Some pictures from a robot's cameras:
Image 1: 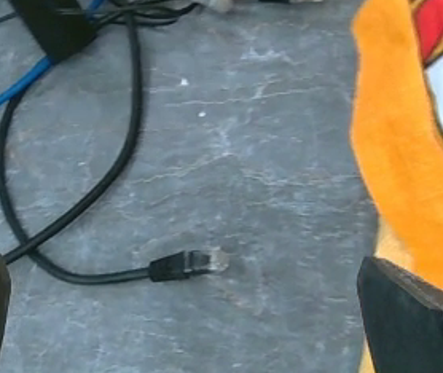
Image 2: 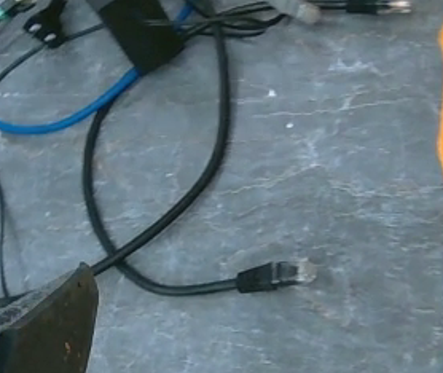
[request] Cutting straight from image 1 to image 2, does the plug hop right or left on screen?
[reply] right
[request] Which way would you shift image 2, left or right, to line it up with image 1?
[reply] left
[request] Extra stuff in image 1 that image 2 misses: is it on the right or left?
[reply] right
